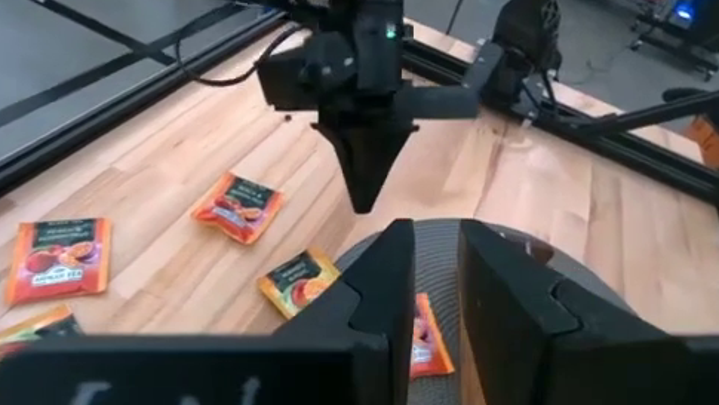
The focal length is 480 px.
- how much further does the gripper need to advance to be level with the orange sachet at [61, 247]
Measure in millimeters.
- 243mm
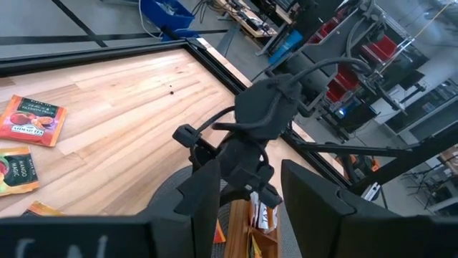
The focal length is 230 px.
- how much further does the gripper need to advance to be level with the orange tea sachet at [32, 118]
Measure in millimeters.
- 211mm
